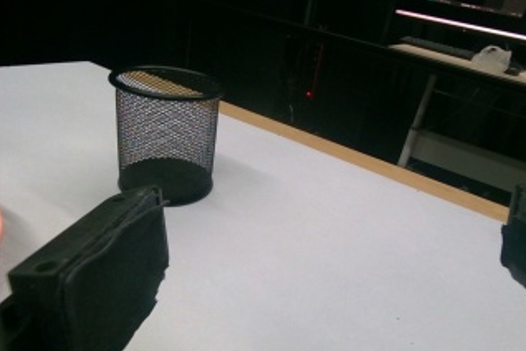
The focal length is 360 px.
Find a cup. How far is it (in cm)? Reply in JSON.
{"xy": [164, 131], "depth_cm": 27.6}
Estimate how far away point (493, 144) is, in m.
1.657
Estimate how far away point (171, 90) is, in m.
0.327
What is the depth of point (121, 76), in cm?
29.2
